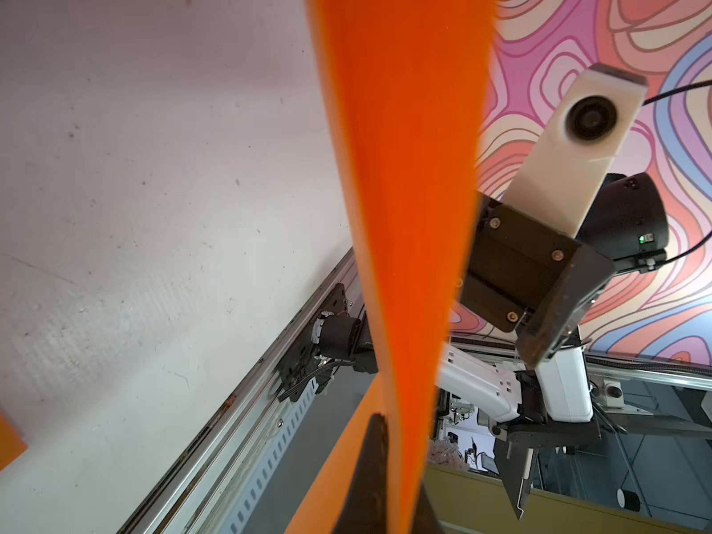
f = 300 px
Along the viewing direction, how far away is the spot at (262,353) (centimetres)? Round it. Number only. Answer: 37
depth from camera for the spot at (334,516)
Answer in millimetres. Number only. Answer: 85
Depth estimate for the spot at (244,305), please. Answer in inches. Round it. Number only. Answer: 13
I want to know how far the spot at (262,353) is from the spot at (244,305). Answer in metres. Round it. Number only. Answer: 0.07
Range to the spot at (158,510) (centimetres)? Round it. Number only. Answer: 26
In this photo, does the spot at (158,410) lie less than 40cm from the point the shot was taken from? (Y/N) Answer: Y
